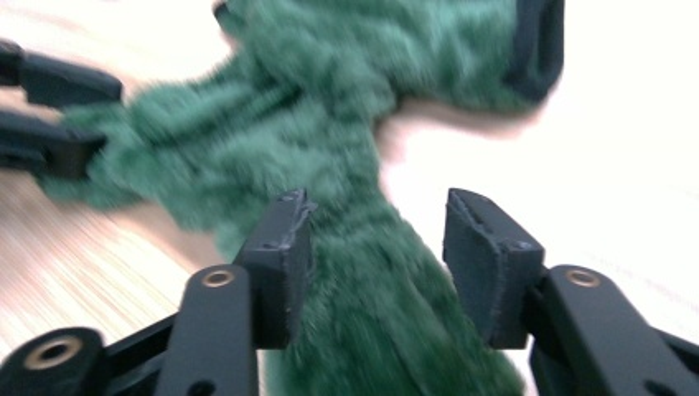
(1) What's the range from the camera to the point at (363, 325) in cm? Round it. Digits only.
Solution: 10
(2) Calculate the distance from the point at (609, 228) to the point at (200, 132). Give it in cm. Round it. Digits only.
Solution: 15
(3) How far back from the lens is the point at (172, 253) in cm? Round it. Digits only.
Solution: 15
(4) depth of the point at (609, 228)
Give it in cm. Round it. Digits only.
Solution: 12
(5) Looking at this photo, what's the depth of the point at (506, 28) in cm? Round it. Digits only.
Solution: 13
